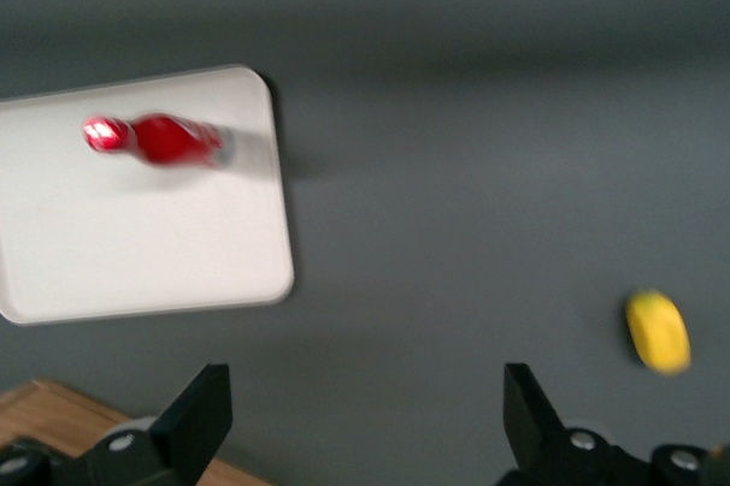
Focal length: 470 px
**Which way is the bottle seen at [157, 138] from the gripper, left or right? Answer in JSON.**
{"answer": "left"}

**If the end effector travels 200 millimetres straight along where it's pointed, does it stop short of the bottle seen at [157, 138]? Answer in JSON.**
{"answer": true}

